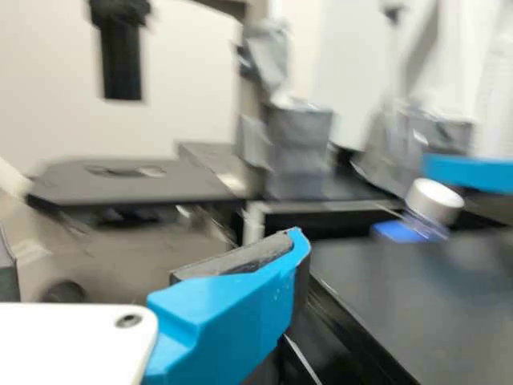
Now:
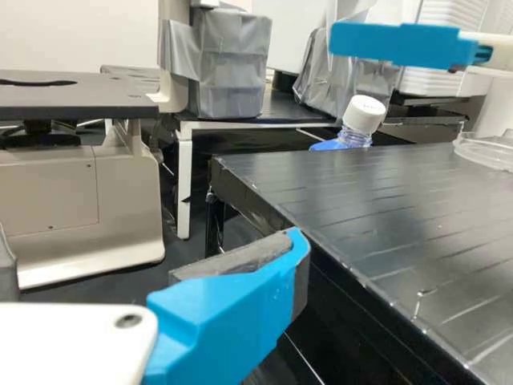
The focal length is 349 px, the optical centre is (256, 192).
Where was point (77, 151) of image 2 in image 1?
[160, 232]
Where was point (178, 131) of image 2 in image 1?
[244, 210]
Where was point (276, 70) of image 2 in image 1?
[338, 147]
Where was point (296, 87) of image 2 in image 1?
[361, 166]
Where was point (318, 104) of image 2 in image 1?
[381, 183]
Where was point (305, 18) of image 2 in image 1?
[366, 101]
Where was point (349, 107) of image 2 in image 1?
[416, 191]
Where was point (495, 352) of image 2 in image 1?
out of view
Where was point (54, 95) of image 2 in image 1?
[147, 187]
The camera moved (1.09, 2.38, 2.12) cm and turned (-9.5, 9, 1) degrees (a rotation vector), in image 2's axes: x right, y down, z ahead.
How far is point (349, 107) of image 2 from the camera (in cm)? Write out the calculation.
Match in image 1: (416, 191)
Lens distortion: small
Without the rotation = (416, 191) rotated by (9.5, -9, -1) degrees = (355, 132)
Shift in y = 132 - 107 = 25 px
Pixels from centre = 132 - 192 = -60 px
Depth = (focal length * move down - pixels from centre * move ahead) / shift = (349 * 2.38 - (-60) * 2.12) / 25 = (830.62 - (-127.2)) / 25 = 957.82 / 25 = 38.3 cm
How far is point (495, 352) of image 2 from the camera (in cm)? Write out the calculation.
Match in image 1: out of view, so can't triangulate
Depth by eye ~ 12.3 cm
